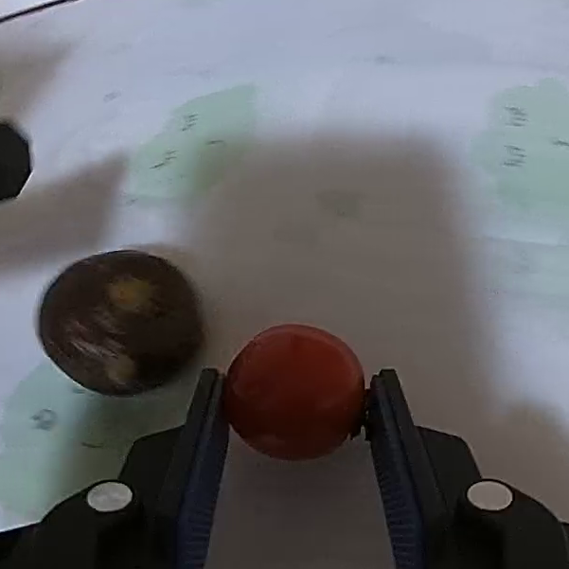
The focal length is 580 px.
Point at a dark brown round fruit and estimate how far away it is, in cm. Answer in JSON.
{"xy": [121, 321], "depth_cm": 12.9}
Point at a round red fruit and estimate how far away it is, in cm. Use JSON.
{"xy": [293, 390], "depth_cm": 10.5}
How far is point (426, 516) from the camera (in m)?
0.074
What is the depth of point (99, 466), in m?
0.128
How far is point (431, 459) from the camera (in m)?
0.086
